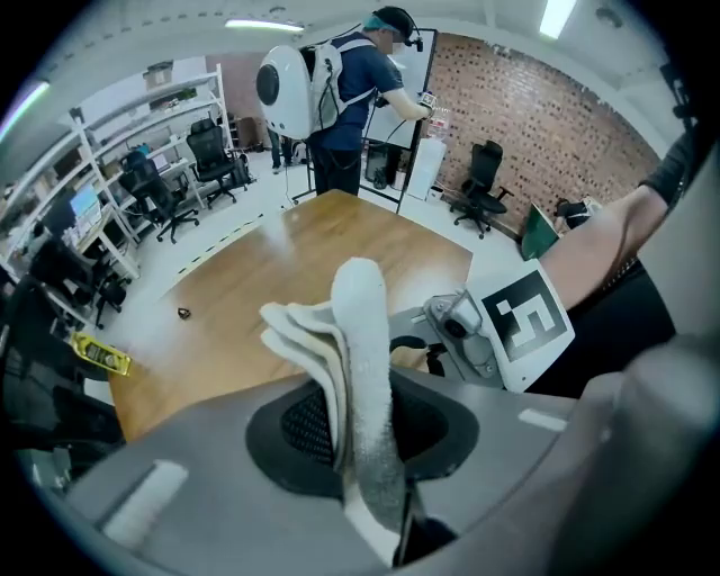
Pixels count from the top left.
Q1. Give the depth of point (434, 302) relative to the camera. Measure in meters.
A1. It's 0.143 meters away.

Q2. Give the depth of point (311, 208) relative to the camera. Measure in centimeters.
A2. 53.0 centimeters, roughly.

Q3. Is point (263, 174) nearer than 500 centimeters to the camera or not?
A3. yes

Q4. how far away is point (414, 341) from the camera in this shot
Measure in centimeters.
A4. Depth: 15.2 centimeters.

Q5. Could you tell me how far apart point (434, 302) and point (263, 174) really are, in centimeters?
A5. ~353.0 centimeters

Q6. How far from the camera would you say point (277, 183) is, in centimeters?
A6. About 227.8 centimeters from the camera.

